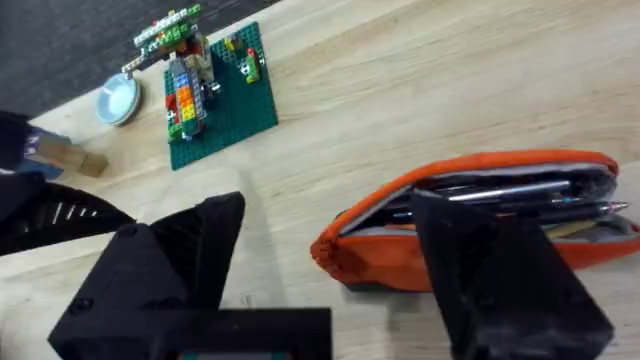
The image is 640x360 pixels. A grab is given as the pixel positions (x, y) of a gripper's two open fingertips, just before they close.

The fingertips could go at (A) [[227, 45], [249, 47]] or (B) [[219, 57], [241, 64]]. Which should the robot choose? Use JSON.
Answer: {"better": "A", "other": "misses"}

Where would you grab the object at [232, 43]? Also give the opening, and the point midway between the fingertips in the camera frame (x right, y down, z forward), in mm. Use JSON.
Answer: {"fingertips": [[229, 63], [246, 29]], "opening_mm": 52, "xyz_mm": [-114, -170, 483]}

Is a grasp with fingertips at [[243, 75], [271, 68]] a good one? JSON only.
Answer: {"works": true}

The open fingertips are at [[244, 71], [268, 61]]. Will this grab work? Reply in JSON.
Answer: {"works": true}

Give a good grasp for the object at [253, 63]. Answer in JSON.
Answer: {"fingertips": [[245, 70], [269, 64]]}

